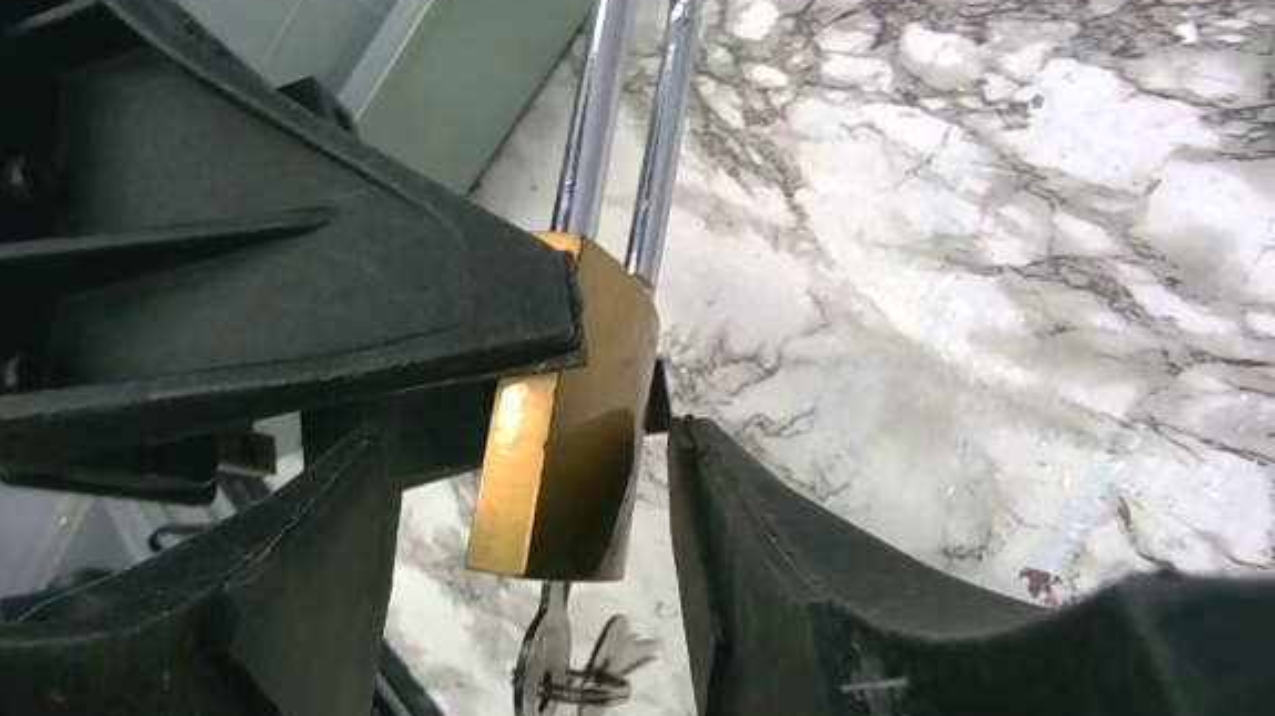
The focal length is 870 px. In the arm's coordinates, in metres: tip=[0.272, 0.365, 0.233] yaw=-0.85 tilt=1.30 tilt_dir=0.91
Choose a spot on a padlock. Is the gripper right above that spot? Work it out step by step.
Padlock: at (566, 433)
Going straight down, the gripper lands at: (538, 441)
Error right in the image ≈ 0.025 m
Error up in the image ≈ -0.008 m
Image right, in the arm's axes = (cos(yaw), sin(yaw)) = (cos(-0.85), sin(-0.85)) = (0.660, -0.751)
Image up, in the arm's axes = (-sin(yaw), cos(yaw)) = (0.751, 0.660)
Move = error right · image right + error up · image up = 0.025 · (0.660, -0.751) + (-0.008) · (0.751, 0.660) = (0.010, -0.024) m
New position = tip + move = (0.272, 0.365) + (0.010, -0.024) = (0.282, 0.341) m
Distance to move = √(0.010² + (-0.024)²) = 0.026 m
Lined up (within 0.02 m)? 0.026 ≥ 0.02, so no
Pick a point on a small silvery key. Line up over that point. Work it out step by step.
Small silvery key: at (544, 666)
Going straight down, the gripper lands at: (538, 441)
Error right in the image ≈ 0.005 m
Error up in the image ≈ -0.037 m
Image right, in the arm's axes = (cos(yaw), sin(yaw)) = (cos(-0.85), sin(-0.85)) = (0.660, -0.751)
Image up, in the arm's axes = (-sin(yaw), cos(yaw)) = (0.751, 0.660)
Move = error right · image right + error up · image up = 0.005 · (0.660, -0.751) + (-0.037) · (0.751, 0.660) = (-0.024, -0.028) m
New position = tip + move = (0.272, 0.365) + (-0.024, -0.028) = (0.248, 0.337) m
Distance to move = √((-0.024)² + (-0.028)²) = 0.037 m
Lined up before moving (within 0.02 m)? 0.037 ≥ 0.02, so no
